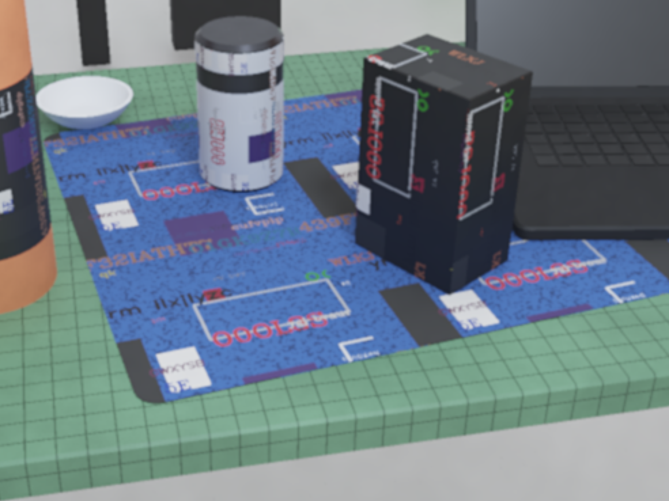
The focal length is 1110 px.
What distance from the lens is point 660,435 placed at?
5.721 ft

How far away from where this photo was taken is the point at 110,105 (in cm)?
96.9

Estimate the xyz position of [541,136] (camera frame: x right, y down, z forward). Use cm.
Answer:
(17.0, -9.4, 92.3)

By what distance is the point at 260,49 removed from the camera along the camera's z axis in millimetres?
794

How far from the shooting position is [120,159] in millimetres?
897

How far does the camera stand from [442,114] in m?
0.689

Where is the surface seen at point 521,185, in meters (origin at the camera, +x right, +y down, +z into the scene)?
(0.142, -0.050, 0.854)

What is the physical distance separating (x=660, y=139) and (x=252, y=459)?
47.3cm

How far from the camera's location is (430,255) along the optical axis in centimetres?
74.5

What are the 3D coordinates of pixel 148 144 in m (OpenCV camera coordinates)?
(-0.155, -0.089, 0.920)

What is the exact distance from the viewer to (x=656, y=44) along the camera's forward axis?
0.996 m

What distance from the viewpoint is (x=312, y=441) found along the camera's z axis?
646mm

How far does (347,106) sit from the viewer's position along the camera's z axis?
993mm

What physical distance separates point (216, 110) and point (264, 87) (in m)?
0.040
